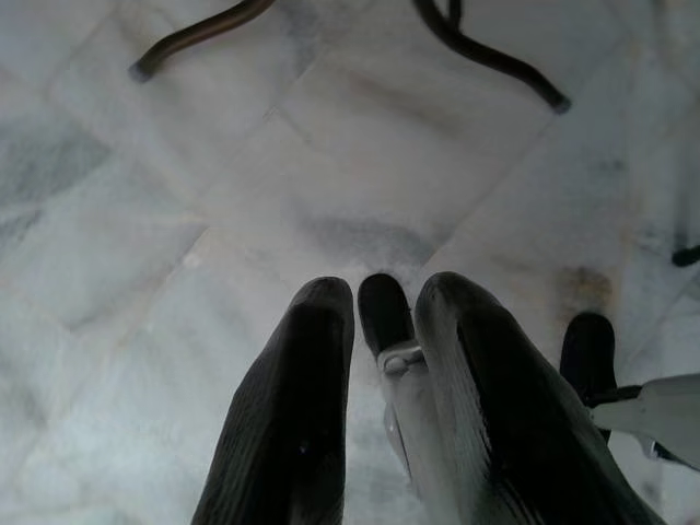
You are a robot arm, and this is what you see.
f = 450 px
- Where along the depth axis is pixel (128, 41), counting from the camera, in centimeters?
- 67.3 cm
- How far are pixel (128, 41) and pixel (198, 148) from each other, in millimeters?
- 200 mm
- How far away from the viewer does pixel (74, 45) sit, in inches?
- 26.5 in
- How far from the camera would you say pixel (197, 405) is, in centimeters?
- 64.4 cm
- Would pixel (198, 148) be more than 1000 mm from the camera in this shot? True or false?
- false
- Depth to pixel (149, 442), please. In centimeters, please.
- 64.1 cm
